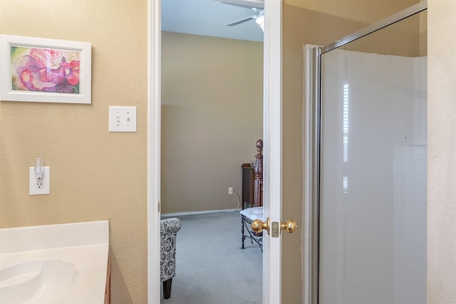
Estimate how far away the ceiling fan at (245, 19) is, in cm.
281.8
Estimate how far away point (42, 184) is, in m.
1.22
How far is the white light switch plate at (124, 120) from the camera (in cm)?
130.9
